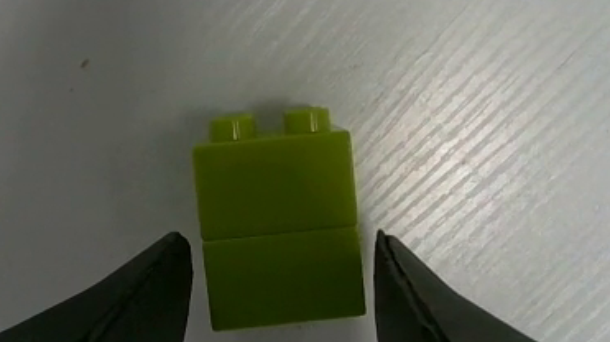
Cropping away the upper part of the picture bit by bit, which of the yellow-green lego at column 277, row 193 or the square light green lego at column 295, row 277 is the last to remain?

The square light green lego

A scan reads the image's pixels row by row starting from the top. Which does it reach first, the yellow-green lego at column 277, row 193 or the square light green lego at column 295, row 277?

The yellow-green lego

